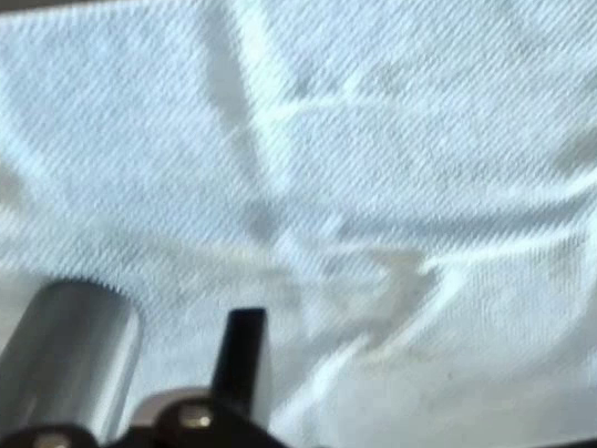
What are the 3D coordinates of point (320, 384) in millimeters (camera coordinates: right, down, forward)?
(17, 123, 616)

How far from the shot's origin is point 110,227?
54.5 cm

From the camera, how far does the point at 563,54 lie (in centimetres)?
50.3

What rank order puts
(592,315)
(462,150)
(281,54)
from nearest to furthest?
(281,54) < (462,150) < (592,315)

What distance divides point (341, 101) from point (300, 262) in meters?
0.122

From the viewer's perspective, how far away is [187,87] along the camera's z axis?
49.9 cm

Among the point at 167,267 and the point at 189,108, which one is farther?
the point at 167,267

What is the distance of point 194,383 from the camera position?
2.008ft

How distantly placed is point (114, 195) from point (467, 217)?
23.9cm

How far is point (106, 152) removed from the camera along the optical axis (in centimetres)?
51.5

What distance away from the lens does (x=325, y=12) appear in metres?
0.485

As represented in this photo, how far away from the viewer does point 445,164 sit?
54.8 cm

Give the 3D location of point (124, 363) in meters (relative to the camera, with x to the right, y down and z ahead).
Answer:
(-0.116, 0.094, 0.548)

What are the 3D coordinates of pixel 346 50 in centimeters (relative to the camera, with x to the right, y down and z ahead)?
(2.9, -10.4, 49.5)

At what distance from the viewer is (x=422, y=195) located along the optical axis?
21.84 inches

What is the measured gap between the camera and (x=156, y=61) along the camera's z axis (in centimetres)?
49.1

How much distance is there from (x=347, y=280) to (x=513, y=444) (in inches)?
8.15

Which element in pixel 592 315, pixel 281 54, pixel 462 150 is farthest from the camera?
pixel 592 315

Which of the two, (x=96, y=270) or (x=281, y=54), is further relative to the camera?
(x=96, y=270)

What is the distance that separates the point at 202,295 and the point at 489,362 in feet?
0.735

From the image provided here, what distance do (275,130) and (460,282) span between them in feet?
0.588

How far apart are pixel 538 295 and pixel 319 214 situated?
0.580ft

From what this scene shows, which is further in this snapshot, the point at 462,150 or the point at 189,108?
the point at 462,150
